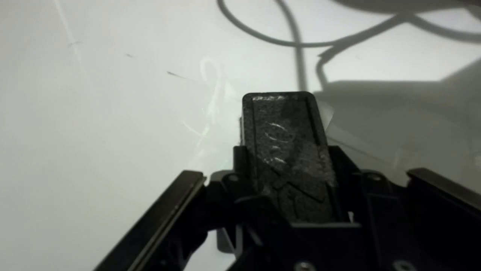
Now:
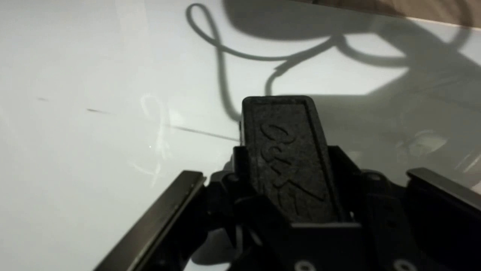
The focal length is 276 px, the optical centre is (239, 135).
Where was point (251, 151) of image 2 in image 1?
on the gripper
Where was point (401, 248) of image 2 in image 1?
on the gripper
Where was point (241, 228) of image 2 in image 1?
on the gripper
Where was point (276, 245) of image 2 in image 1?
on the gripper
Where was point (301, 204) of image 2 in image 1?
moved
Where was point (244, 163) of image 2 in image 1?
on the gripper
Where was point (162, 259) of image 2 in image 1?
on the gripper
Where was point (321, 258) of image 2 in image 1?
on the gripper
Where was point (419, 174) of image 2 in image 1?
on the gripper
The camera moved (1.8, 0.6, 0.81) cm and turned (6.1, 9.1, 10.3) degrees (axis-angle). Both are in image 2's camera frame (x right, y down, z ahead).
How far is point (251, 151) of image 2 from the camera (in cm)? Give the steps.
In image 1: it moves with the camera, so can't triangulate
Depth by eye: about 15.4 cm
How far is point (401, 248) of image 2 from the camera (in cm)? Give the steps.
In image 1: it moves with the camera, so can't triangulate
Depth by eye: about 7.6 cm
